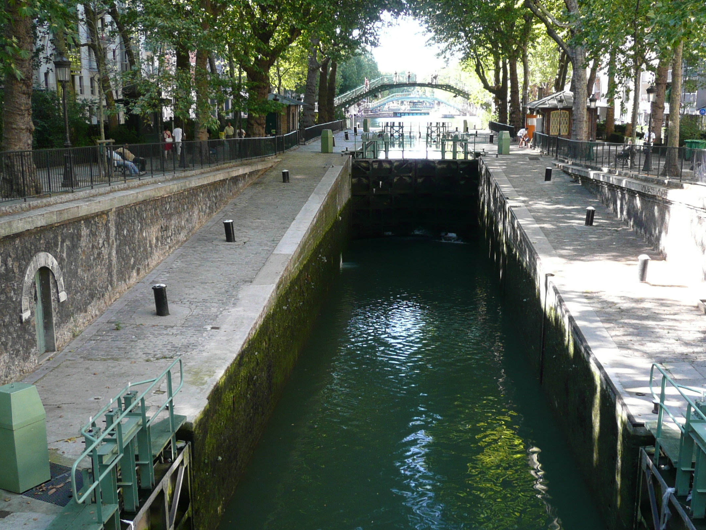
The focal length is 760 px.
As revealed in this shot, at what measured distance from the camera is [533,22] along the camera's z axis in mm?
41703

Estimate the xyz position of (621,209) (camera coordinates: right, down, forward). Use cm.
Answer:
(805, -167, 2239)

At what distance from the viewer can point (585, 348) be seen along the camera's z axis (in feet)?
38.0

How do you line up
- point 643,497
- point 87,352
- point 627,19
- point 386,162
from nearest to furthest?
point 643,497
point 87,352
point 627,19
point 386,162

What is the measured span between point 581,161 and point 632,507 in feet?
69.5

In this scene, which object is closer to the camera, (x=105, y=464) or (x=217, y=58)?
(x=105, y=464)

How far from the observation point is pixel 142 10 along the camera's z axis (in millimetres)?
22244

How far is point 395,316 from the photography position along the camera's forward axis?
69.3 feet

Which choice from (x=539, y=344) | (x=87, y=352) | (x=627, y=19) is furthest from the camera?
(x=627, y=19)

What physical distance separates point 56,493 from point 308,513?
3813mm

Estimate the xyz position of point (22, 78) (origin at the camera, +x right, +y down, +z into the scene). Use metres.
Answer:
(-5.93, -3.35, 14.20)

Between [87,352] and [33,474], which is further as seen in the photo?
[87,352]

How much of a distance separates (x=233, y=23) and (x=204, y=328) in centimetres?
1467

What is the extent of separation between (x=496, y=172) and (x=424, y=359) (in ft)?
48.1

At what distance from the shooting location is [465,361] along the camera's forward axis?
1701cm

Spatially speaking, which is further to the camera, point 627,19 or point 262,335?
point 627,19

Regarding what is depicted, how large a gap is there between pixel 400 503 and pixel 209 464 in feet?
9.08

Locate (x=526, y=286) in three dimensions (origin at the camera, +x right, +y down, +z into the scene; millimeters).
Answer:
(4273, 530, 18454)

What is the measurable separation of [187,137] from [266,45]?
23.2 ft

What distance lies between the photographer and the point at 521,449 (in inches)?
490

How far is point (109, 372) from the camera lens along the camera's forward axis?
11.3 metres

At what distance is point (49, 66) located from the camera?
3965cm

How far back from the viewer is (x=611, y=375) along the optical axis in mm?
10246
